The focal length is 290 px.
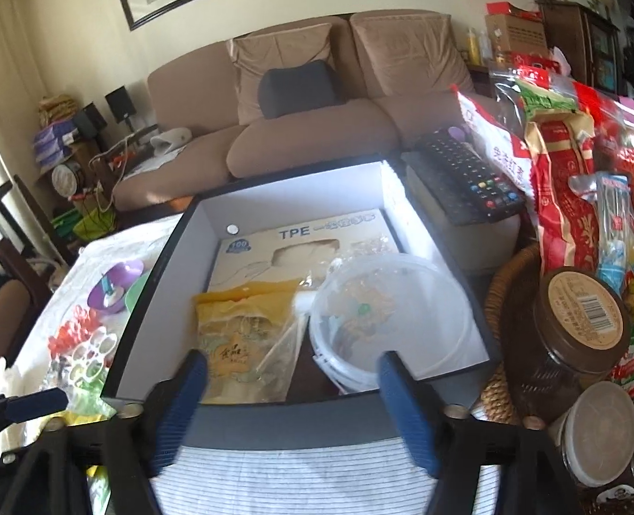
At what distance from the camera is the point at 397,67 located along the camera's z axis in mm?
1157

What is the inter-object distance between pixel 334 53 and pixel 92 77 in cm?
159.8

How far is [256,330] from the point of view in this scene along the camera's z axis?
297 mm

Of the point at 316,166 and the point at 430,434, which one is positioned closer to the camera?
the point at 430,434

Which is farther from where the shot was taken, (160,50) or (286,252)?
(160,50)

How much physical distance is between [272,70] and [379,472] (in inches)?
56.77

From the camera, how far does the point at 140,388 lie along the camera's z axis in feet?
0.66

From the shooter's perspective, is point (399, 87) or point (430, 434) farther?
point (399, 87)

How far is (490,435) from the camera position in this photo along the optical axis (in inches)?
2.45

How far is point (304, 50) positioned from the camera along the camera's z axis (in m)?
1.15

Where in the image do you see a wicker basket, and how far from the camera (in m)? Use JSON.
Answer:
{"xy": [502, 400], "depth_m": 0.149}

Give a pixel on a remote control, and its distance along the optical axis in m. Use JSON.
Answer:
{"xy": [464, 179], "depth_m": 0.278}

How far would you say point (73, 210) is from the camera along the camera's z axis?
128.2 centimetres

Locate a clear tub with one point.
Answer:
[389, 310]

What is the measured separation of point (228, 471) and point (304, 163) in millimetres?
956

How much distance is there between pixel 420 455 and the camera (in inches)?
2.58

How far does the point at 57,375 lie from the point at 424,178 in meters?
0.62

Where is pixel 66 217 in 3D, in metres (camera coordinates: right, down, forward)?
(-1.528, -0.281, 1.281)

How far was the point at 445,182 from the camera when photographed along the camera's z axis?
30.0 centimetres

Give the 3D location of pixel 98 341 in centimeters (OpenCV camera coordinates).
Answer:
(-35.2, 13.2, 35.9)
